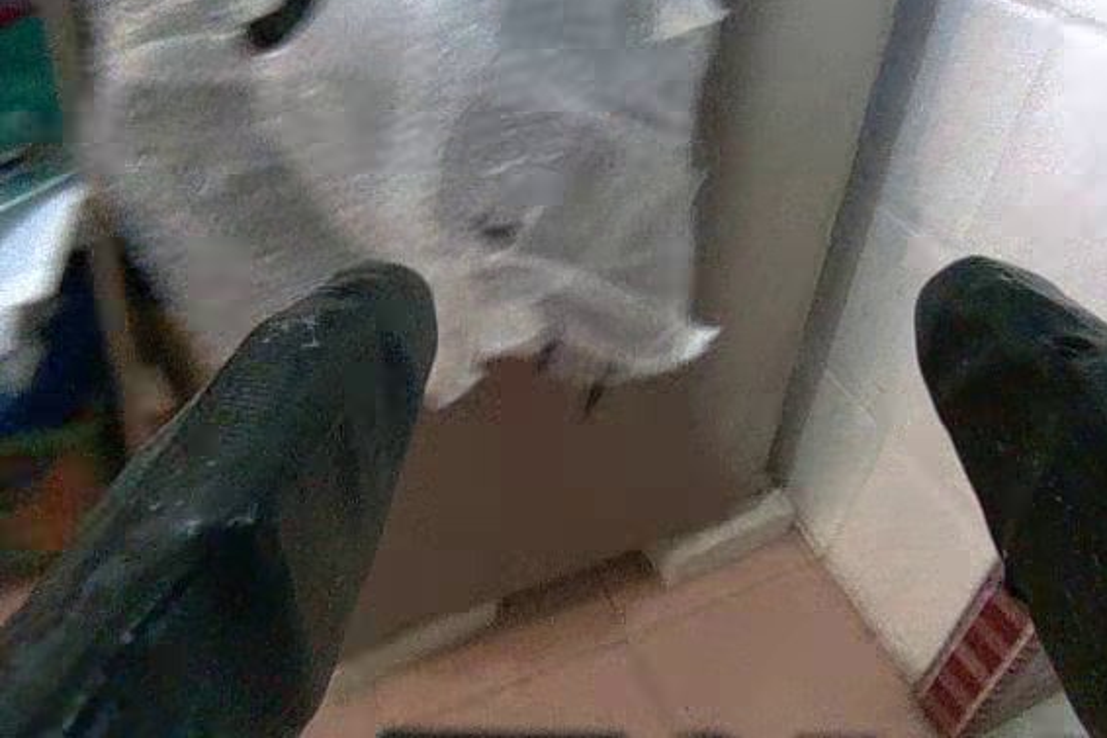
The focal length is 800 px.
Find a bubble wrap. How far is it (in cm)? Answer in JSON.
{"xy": [472, 112], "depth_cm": 42.3}
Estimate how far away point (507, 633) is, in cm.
88.1
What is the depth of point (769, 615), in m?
0.93
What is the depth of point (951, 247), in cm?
76.5
